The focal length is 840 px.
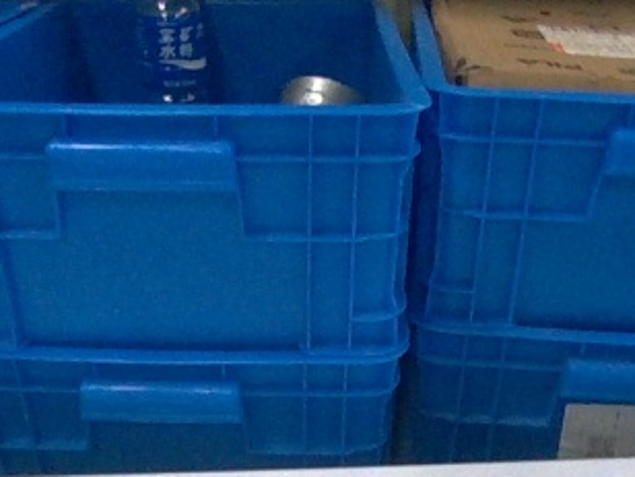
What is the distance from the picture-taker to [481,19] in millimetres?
738

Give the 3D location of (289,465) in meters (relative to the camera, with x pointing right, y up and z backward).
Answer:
(-0.019, -0.156, -0.559)

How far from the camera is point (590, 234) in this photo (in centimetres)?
53.2

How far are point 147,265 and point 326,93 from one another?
212 millimetres

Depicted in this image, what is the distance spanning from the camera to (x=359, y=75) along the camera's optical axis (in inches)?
33.36

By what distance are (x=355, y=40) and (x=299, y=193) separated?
15.71 inches

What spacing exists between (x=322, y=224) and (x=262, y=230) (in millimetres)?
35

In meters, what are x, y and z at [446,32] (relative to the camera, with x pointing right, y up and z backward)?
(0.098, 0.156, -0.667)

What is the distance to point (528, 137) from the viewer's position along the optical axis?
0.510 m

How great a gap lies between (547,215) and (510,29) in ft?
0.785

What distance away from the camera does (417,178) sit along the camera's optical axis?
1.829 feet

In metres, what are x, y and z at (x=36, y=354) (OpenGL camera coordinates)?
(-0.177, -0.073, -0.522)

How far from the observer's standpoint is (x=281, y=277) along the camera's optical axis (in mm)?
506

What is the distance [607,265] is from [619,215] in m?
0.035

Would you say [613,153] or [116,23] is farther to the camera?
[116,23]

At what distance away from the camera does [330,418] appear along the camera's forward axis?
546 millimetres

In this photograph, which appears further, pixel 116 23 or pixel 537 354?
pixel 116 23

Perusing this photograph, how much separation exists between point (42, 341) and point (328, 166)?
8.47 inches

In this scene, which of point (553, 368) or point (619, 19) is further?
point (619, 19)

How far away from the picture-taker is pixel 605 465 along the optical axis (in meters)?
0.505

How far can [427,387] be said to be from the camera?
1.910 feet
